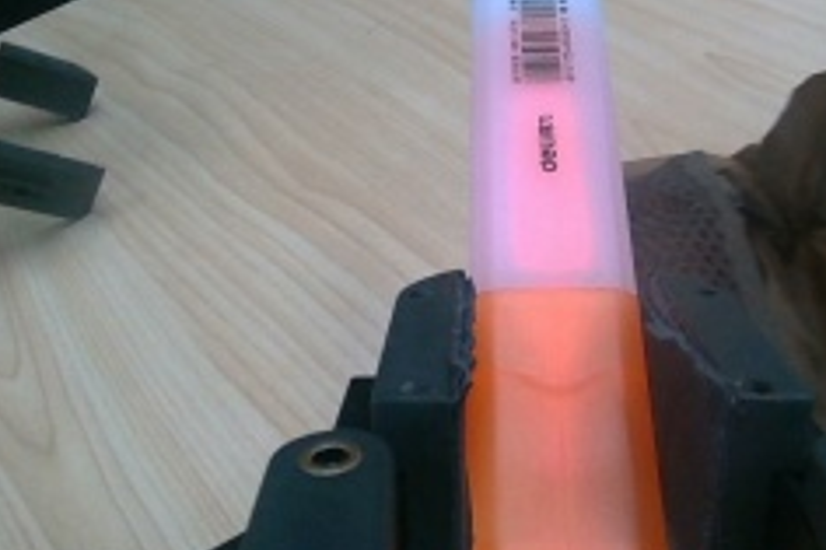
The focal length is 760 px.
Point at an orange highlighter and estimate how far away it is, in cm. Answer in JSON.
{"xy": [561, 457], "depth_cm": 8.1}
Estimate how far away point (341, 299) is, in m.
0.26
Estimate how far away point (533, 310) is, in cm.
9.0
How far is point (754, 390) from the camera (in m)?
0.07
